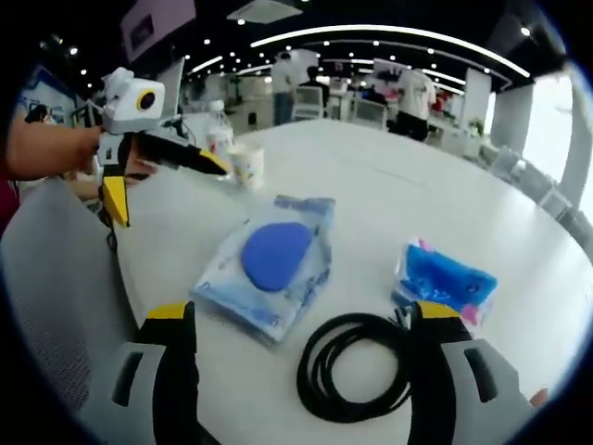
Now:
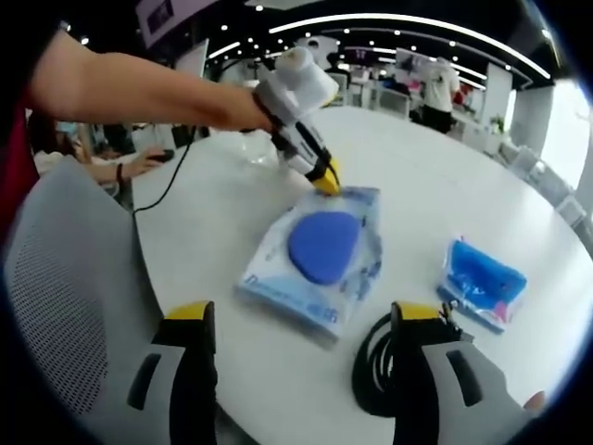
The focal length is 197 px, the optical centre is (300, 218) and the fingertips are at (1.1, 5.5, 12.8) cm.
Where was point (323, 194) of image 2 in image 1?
[279, 206]
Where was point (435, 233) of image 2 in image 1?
[394, 240]
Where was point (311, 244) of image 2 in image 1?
[262, 254]
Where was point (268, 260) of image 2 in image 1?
[221, 269]
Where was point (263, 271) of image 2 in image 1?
[216, 278]
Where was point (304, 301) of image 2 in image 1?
[250, 306]
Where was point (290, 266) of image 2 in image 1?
[241, 274]
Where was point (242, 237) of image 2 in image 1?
[199, 248]
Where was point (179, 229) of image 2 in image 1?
[149, 242]
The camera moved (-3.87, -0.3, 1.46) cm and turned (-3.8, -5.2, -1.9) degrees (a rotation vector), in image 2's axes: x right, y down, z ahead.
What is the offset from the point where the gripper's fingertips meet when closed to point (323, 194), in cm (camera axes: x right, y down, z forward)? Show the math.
In image 1: (279, 206)
Lens distortion: small
Without the rotation = (279, 206) rotated by (3.8, 5.2, 1.9) degrees = (298, 193)
Disparity in x = 298 − 323 = -25 px
Pixels from centre = 298 − 300 = -2 px
Depth = (focal length × move right − pixels from centre × move ahead) ÷ disparity = (197 × (-3.87) − (-2) × 1.46) ÷ (-25) = (-762.39 − (-2.92)) ÷ (-25) = -759.47 ÷ (-25) = 30.4 cm
Right of the camera ≈ 3.7 cm
Down from the camera ≈ -3.8 cm
Offset = (right, down, depth) − fingertips = (3.7, -3.8, 30.4) − (1.1, 5.5, 12.8) = (2.6, -9.3, 17.6) cm
If I closed now, would that point be between the fingertips? no
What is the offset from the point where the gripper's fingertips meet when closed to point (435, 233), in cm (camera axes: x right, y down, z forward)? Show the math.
In image 1: (394, 240)
Lens distortion: too large to triangulate
Depth by eye ≈ 24.4 cm
Right of the camera ≈ 20.1 cm
Down from the camera ≈ 2.2 cm
Offset = (right, down, depth) − fingertips = (20.1, 2.2, 24.4) − (1.1, 5.5, 12.8) = (19.0, -3.3, 11.6) cm
If I closed now, would that point be between the fingertips? no
